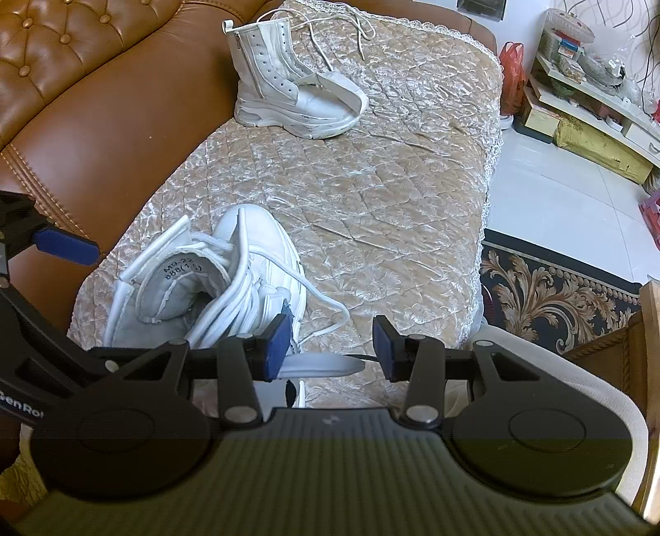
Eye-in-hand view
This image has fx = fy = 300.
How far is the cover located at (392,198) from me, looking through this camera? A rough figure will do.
0.44 meters

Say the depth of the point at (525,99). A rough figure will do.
1.13 meters

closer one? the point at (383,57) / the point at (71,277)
the point at (71,277)

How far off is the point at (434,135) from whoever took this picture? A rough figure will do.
0.52 meters

